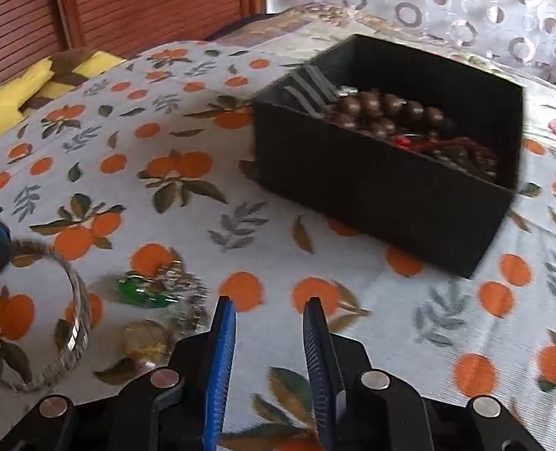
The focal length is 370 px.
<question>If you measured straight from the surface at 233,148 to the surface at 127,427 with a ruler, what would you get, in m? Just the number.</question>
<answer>0.195</answer>
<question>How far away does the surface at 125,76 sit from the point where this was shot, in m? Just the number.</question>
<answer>0.331</answer>
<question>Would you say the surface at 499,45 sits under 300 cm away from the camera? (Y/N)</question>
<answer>Y.</answer>
